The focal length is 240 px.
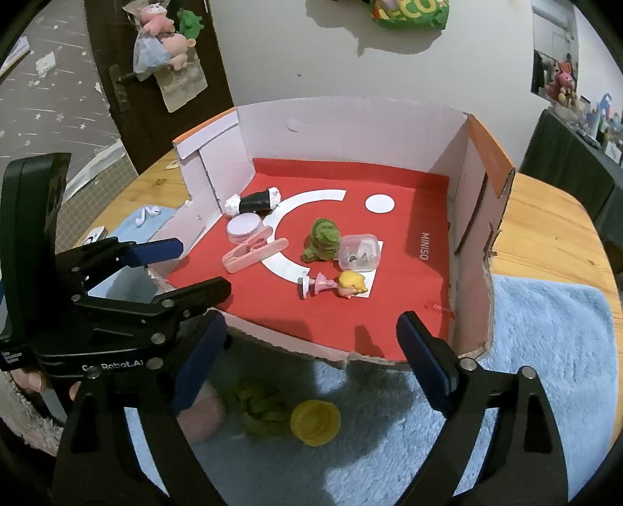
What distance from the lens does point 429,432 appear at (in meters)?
0.107

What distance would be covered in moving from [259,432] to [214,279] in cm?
10.1

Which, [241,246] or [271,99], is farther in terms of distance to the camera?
[271,99]

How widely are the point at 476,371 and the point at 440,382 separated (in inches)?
0.55

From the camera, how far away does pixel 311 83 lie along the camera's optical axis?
43.52 inches

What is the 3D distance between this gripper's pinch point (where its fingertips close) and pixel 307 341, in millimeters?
39

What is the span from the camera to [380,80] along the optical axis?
949 mm

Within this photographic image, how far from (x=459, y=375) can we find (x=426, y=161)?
23.0 cm

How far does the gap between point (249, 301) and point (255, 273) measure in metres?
0.030

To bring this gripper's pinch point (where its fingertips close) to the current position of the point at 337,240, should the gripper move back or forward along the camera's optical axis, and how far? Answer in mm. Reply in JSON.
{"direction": "forward", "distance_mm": 67}

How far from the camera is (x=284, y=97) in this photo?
1240 millimetres

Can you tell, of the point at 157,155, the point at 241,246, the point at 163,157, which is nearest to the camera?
the point at 241,246

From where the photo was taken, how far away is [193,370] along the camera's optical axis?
7.4cm

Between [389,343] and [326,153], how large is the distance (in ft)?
0.732

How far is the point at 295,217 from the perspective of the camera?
261mm

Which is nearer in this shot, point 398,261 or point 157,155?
point 398,261

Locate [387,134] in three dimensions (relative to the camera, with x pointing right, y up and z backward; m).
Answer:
(0.084, 0.124, -0.230)

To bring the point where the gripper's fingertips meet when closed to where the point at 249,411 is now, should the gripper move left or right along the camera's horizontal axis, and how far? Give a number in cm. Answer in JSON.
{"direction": "left", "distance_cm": 3.7}

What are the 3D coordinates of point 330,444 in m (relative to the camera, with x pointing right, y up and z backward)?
(0.014, -0.126, -0.116)

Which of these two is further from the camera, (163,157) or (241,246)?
(163,157)

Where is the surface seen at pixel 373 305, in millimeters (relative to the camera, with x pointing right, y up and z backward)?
(49, -43, -173)

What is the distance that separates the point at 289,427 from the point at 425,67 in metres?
1.299

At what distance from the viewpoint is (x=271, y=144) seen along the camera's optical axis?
0.958 ft

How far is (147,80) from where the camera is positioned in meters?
0.774

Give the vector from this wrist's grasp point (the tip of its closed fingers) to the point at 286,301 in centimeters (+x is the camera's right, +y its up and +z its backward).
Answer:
(-1.9, -0.6, -5.8)

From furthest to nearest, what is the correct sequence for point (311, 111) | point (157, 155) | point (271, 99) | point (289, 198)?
point (271, 99) > point (157, 155) > point (289, 198) > point (311, 111)

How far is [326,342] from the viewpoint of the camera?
157 mm
